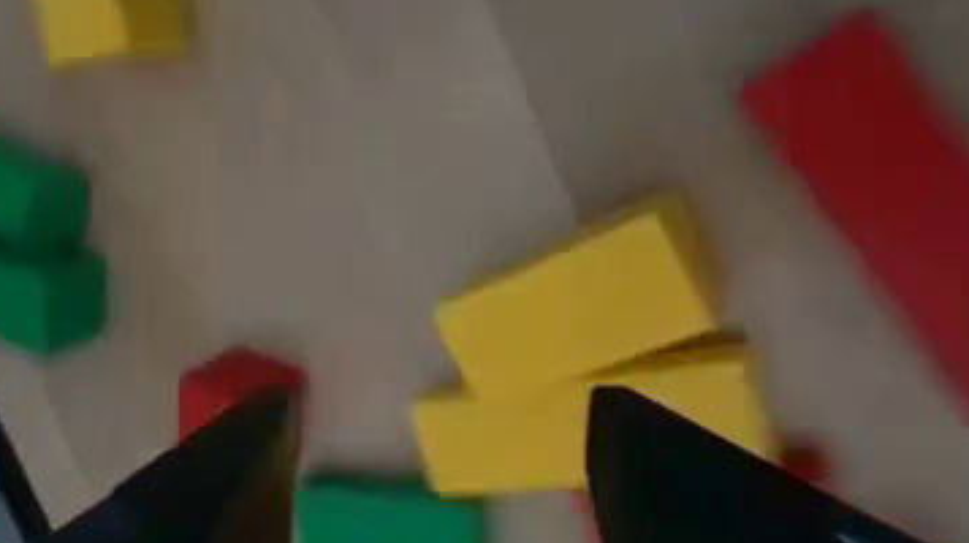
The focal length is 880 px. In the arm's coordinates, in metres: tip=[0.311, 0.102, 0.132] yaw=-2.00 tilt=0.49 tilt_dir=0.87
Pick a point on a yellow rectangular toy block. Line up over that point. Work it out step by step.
Yellow rectangular toy block: at (609, 300)
Spot straight below the gripper: (614, 257)
Offset right in the image ≈ -0.001 m
Offset up in the image ≈ -0.010 m
Image right, in the arm's axes = (cos(yaw), sin(yaw)) = (cos(-2.00), sin(-2.00)) = (-0.416, -0.909)
Image up, in the arm's axes = (-sin(yaw), cos(yaw)) = (0.909, -0.416)
Move = offset right × image right + offset up × image up = -0.001 × (-0.416, -0.909) + (-0.010) × (0.909, -0.416) = (-0.009, 0.005) m
Goal = tip + move = (0.311, 0.102) + (-0.009, 0.005) = (0.302, 0.107) m
Length of the move = √((-0.009)² + 0.005²) = 0.010 m
Lined up before the move (within 0.02 m)? 0.010 < 0.02, so yes
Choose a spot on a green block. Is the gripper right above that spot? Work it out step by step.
Green block: at (381, 530)
Spot straight below the gripper: (614, 257)
Offset right in the image ≈ -0.065 m
Offset up in the image ≈ -0.094 m
Image right, in the arm's axes = (cos(yaw), sin(yaw)) = (cos(-2.00), sin(-2.00)) = (-0.416, -0.909)
Image up, in the arm's axes = (-sin(yaw), cos(yaw)) = (0.909, -0.416)
Move = offset right × image right + offset up × image up = -0.065 × (-0.416, -0.909) + (-0.094) × (0.909, -0.416) = (-0.058, 0.098) m
Goal = tip + move = (0.311, 0.102) + (-0.058, 0.098) = (0.253, 0.200) m
Length of the move = √((-0.058)² + 0.098²) = 0.114 m
Lined up (within 0.02 m)? 0.114 ≥ 0.02, so no
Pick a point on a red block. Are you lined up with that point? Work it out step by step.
Red block: at (845, 109)
Spot straight below the gripper: (614, 257)
Offset right in the image ≈ 0.043 m
Offset up in the image ≈ 0.034 m
Image right, in the arm's axes = (cos(yaw), sin(yaw)) = (cos(-2.00), sin(-2.00)) = (-0.416, -0.909)
Image up, in the arm's axes = (-sin(yaw), cos(yaw)) = (0.909, -0.416)
Move = offset right × image right + offset up × image up = 0.043 × (-0.416, -0.909) + 0.034 × (0.909, -0.416) = (0.013, -0.053) m
Goal = tip + move = (0.311, 0.102) + (0.013, -0.053) = (0.324, 0.049) m
Length of the move = √(0.013² + (-0.053)²) = 0.055 m
Lined up (within 0.02 m)? 0.055 ≥ 0.02, so no
